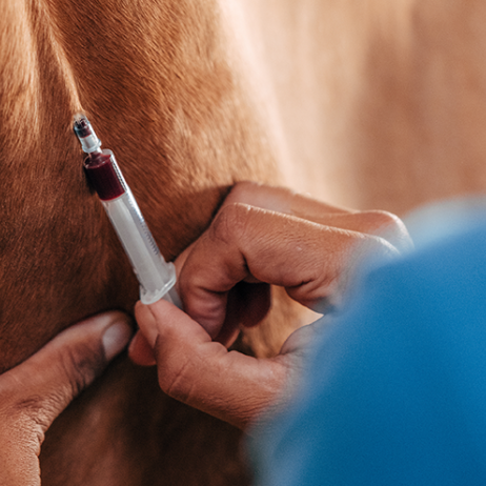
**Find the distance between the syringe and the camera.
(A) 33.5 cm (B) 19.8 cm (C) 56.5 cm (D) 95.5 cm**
A

